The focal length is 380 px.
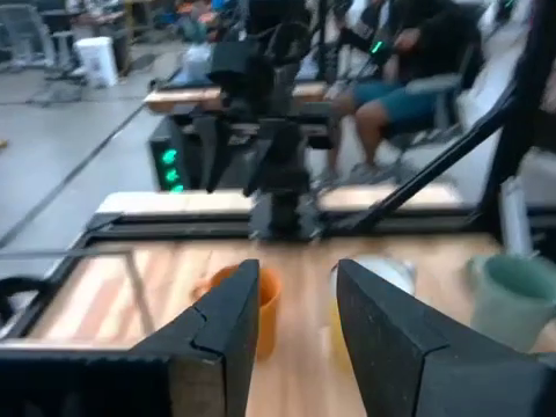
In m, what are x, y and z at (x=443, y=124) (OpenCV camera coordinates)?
(0.904, -0.460, 2.074)

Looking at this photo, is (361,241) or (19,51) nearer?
(361,241)

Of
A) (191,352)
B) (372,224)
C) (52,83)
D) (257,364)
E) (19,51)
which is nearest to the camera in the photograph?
(191,352)

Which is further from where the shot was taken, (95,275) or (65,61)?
(65,61)

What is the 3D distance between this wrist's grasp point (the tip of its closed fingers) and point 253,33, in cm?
34.4

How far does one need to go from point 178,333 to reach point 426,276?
59.7cm

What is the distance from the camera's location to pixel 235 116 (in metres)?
0.401

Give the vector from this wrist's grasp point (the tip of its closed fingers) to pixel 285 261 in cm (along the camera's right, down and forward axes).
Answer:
(0.5, 7.0, 53.0)

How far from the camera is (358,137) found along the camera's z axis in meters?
2.255

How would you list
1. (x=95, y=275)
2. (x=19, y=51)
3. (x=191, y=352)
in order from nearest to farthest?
1. (x=191, y=352)
2. (x=95, y=275)
3. (x=19, y=51)

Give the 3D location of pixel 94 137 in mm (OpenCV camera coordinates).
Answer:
(-1923, -746, 3873)

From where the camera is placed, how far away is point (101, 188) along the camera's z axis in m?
2.875

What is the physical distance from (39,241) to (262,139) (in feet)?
7.927

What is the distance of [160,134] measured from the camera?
7.325 ft

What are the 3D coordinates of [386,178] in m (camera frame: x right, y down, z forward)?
(0.676, -0.184, 2.363)

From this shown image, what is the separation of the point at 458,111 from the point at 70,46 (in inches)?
208.82

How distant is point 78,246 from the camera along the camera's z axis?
2.191 ft

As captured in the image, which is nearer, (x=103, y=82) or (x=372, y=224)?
(x=372, y=224)

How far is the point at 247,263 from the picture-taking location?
101 millimetres

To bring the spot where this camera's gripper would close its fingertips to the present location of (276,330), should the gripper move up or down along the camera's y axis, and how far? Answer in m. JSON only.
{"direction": "down", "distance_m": 0.134}

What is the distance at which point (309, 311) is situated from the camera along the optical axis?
0.542 m

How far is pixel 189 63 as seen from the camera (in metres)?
1.934

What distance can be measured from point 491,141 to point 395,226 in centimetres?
20.6

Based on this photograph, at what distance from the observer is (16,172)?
3193 mm

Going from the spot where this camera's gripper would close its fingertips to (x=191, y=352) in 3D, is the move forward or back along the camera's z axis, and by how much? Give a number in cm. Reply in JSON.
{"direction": "back", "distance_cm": 5.2}

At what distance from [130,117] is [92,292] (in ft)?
14.063

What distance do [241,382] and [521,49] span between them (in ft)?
2.100
